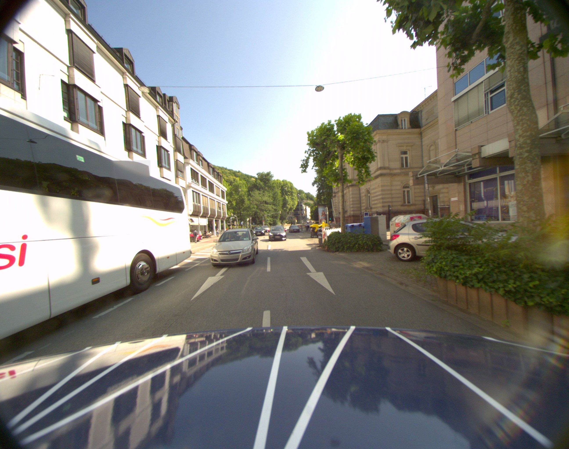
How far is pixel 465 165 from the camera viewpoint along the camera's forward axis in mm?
10599

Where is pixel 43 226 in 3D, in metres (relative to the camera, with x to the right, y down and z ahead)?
(-3.73, -0.01, 3.08)

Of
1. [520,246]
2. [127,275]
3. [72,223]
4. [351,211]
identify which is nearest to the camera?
[520,246]

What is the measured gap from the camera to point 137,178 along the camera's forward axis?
552 centimetres

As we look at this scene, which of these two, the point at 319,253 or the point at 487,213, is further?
the point at 487,213

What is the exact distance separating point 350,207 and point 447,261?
93.5 ft

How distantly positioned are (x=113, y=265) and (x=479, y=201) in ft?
59.0

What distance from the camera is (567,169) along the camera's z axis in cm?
857

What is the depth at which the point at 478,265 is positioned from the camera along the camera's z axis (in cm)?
365

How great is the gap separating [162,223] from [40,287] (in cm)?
369

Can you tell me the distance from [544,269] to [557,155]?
29.1ft

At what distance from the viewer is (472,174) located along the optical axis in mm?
11830

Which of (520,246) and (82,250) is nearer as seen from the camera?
(520,246)

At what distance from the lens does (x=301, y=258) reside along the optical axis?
952cm

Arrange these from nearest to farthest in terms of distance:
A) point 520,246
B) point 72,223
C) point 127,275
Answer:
point 520,246
point 72,223
point 127,275

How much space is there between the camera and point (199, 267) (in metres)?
8.89

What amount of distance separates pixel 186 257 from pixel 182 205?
2.07 meters

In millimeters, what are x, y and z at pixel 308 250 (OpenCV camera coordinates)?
(1395, 1474, 12417)

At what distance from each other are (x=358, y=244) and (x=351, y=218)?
72.8 feet

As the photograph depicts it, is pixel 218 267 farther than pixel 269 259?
No

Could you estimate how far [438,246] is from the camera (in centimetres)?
470

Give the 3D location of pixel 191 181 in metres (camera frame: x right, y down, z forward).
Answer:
(-13.26, -6.32, 28.19)

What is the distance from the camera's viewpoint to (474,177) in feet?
41.5
